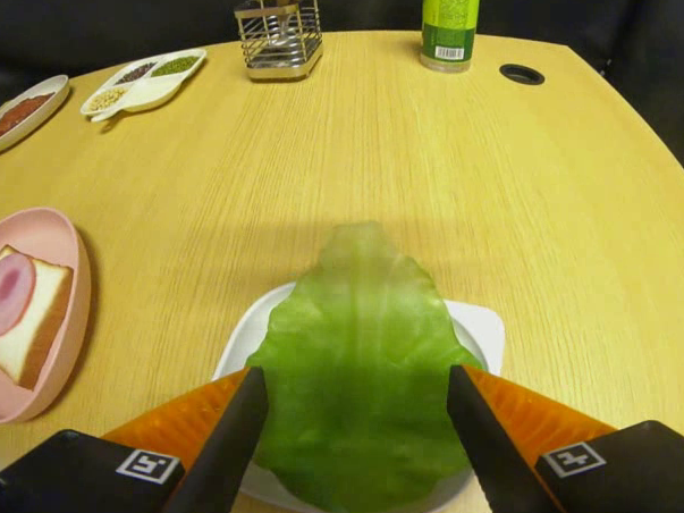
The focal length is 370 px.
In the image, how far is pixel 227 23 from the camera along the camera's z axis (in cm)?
48.0

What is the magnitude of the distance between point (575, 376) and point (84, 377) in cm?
29.0

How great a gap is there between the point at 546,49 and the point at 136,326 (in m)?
0.604

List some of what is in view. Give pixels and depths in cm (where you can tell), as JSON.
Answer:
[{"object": "pink plate", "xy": [61, 241], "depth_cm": 23.1}, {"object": "white tray", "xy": [483, 328], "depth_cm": 18.2}, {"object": "bread", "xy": [24, 328]}]

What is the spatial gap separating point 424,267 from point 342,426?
4.52 inches

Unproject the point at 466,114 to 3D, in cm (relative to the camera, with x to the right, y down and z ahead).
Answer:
(11.4, -14.8, 30.4)

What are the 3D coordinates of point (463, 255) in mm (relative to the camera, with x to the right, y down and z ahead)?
(73, 0, 216)

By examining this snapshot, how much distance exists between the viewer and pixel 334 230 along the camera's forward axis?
0.775 feet

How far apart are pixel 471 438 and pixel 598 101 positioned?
0.411 metres

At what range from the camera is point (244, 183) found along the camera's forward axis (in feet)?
0.900

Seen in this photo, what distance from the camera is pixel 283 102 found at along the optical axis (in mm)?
342

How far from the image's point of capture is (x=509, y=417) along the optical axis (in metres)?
0.100

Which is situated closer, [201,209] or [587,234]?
[587,234]

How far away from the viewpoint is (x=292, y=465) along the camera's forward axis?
134 millimetres

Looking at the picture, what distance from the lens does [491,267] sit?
8.22 inches

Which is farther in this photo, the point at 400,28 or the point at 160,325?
the point at 400,28

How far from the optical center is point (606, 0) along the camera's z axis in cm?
39.3

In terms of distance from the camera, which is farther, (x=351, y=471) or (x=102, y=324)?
(x=102, y=324)
